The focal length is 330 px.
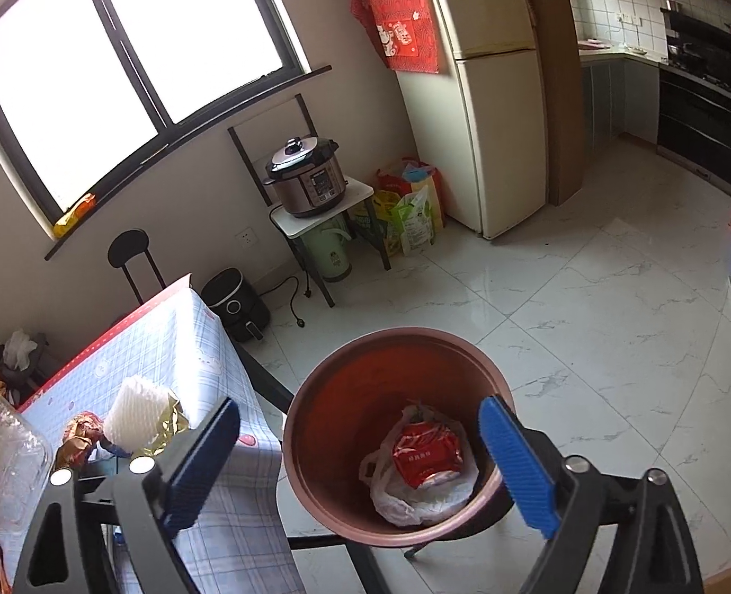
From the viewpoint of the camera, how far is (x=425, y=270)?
1492mm

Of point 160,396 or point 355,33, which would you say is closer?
point 160,396

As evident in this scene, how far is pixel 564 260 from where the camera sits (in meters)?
1.280

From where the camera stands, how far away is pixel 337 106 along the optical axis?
4.488 feet

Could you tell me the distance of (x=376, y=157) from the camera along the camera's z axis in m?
1.619

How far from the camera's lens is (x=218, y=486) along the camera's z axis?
28.3cm

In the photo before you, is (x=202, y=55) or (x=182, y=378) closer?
(x=182, y=378)

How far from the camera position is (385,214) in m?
1.490

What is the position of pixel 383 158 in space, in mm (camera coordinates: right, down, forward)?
(98, -741, 1640)

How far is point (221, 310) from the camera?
136.3 cm

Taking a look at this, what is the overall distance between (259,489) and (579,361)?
109.1 centimetres

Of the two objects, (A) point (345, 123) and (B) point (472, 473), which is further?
(A) point (345, 123)

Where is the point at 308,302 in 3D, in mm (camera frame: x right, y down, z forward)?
(-279, 28, 1571)

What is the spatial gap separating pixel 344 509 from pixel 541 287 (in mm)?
1209

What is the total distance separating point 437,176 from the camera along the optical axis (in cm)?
150.7

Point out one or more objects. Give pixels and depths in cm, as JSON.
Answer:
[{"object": "pressure cooker", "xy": [306, 175], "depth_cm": 110.2}, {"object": "white plastic bag", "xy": [412, 506], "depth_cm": 37.1}, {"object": "reddish-brown bin", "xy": [327, 379], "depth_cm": 40.7}, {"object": "cream fridge", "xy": [491, 92], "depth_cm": 100.4}, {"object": "red packet", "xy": [428, 459], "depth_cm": 40.8}]

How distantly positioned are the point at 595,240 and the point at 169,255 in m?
2.056

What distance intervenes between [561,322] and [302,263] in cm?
127.4
